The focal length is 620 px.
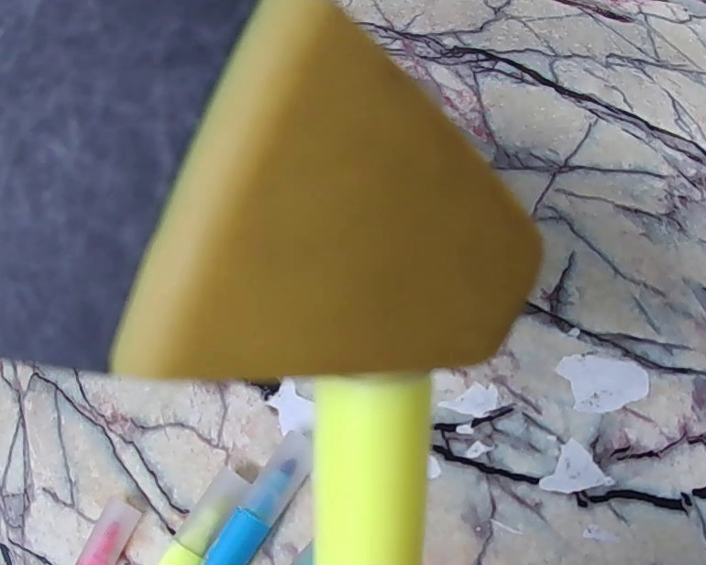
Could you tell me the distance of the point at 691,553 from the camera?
0.171 m

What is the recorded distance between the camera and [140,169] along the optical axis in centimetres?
4.5

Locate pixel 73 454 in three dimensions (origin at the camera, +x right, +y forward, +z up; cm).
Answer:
(-13.3, 26.1, -7.8)

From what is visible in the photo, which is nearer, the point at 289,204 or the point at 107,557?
the point at 289,204

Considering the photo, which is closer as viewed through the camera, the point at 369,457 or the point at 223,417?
the point at 369,457

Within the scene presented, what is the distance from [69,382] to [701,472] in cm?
28.8

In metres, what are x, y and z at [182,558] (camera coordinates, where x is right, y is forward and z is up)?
(-0.064, 0.206, -0.101)

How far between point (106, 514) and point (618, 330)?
0.220m

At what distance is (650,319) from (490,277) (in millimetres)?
194

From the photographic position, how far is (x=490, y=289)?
62mm

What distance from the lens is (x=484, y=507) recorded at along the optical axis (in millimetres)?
202

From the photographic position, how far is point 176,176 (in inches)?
1.78

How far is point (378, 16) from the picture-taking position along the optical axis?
0.399 metres

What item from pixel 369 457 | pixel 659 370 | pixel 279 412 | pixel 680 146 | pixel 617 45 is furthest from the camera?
pixel 617 45

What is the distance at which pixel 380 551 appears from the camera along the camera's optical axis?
0.073m

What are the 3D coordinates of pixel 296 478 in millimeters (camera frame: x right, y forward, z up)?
(-21, 222, -73)

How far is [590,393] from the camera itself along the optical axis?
0.705 ft

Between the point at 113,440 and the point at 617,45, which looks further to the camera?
the point at 617,45

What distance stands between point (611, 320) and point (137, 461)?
208 mm

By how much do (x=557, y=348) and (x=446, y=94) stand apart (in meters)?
0.167

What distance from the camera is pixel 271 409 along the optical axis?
24.7 cm

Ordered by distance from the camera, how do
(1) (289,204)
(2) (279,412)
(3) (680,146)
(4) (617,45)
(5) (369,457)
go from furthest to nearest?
(4) (617,45) → (3) (680,146) → (2) (279,412) → (5) (369,457) → (1) (289,204)

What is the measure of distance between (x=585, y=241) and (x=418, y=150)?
222 mm
